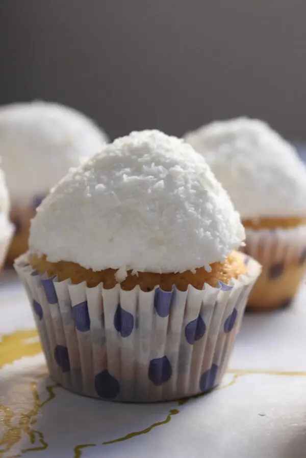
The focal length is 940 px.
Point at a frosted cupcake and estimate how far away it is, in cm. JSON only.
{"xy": [137, 273], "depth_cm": 25.8}
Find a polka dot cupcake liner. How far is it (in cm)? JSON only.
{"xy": [137, 336], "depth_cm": 26.2}
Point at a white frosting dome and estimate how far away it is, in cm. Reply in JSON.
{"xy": [138, 210], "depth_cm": 25.8}
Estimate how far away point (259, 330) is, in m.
0.325
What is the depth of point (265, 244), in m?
0.334
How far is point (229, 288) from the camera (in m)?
0.266
